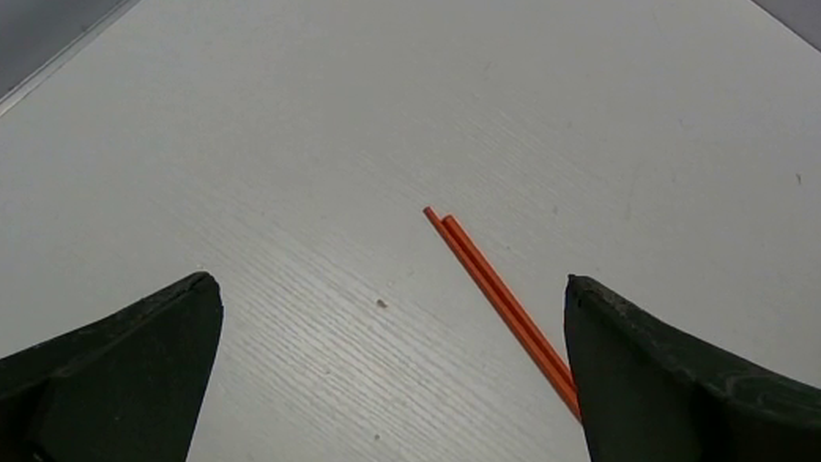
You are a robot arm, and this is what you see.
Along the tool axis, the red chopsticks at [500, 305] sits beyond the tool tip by 5 in.
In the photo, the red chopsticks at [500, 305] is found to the right of the gripper.
